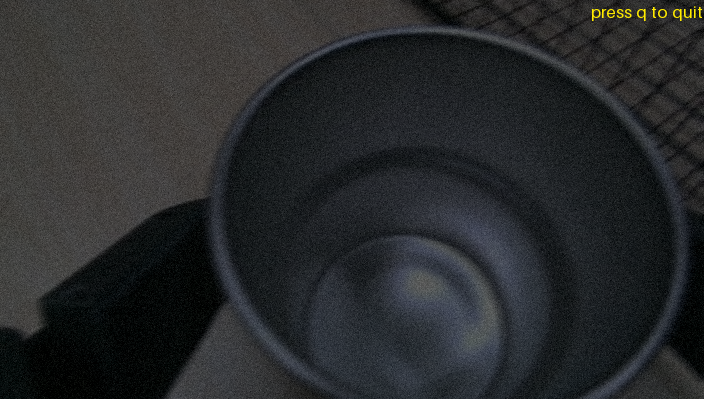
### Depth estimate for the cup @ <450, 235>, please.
12.6 cm.

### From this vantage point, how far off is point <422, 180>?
11.7 cm.

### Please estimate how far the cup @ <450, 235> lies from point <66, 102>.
17.6 cm.

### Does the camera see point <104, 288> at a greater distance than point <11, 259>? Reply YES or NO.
NO.

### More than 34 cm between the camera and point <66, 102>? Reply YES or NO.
NO.

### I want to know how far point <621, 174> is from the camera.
7.9 cm.

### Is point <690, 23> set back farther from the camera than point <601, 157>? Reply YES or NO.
YES.

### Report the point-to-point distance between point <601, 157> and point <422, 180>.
4.6 cm.

